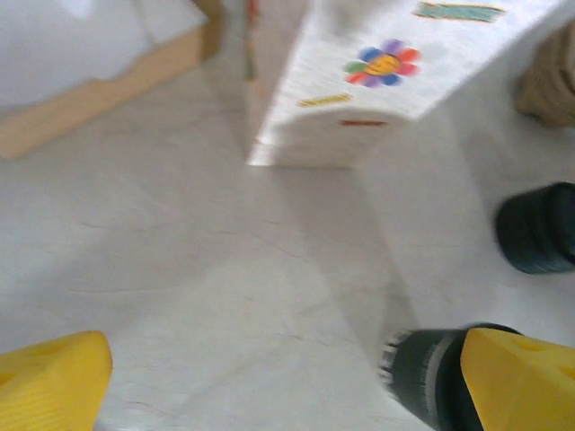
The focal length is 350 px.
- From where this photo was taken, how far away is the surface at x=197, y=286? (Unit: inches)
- 11.8 in.
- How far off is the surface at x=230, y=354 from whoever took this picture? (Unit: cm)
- 29.4 cm.
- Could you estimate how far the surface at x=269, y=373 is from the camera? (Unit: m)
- 0.298 m.
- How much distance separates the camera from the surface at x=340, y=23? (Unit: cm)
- 16.0 cm.
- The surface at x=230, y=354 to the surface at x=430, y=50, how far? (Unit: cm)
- 26.1 cm.
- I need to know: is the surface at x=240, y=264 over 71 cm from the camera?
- No.
